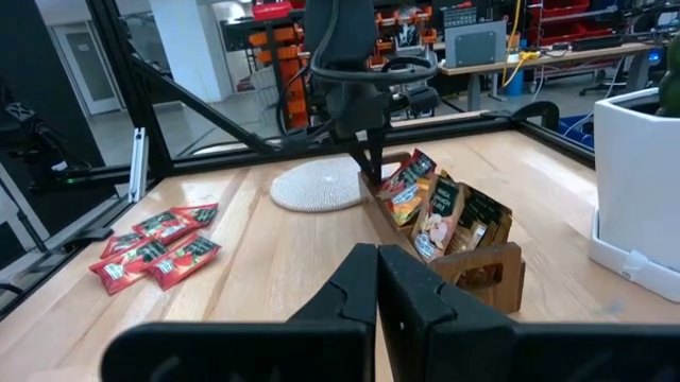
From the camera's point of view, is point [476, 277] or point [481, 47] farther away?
point [481, 47]
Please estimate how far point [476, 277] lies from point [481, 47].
approx. 2.06m
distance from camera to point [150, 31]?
approx. 4.14m
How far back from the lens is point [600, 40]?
approx. 2.16m
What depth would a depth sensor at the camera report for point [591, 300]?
approx. 0.28m
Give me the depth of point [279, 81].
approx. 2.50m
